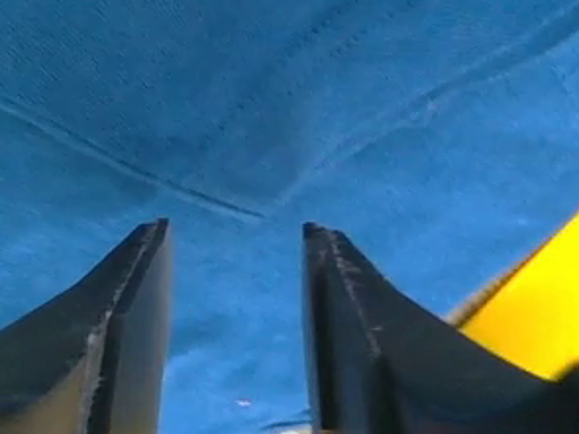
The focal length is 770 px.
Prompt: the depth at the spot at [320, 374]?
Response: 13.2 cm or so.

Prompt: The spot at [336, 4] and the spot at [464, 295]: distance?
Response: 10.3 cm or so.

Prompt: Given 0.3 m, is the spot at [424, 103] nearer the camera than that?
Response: Yes.

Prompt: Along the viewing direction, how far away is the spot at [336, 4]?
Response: Close to 15.0 cm.

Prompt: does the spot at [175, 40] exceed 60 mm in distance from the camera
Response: Yes.

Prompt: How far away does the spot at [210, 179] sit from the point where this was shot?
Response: Maybe 15.8 cm.

